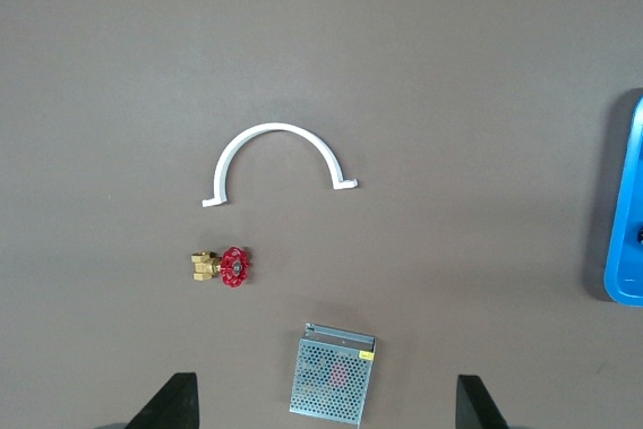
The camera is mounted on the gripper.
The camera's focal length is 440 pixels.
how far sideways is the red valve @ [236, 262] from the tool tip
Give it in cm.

14.3 cm left

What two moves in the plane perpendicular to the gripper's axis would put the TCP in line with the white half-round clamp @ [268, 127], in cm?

9.7 cm left, 16.0 cm up

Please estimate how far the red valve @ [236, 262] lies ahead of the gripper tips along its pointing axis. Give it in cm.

40.1 cm

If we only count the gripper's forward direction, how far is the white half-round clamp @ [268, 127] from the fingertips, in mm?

396 mm

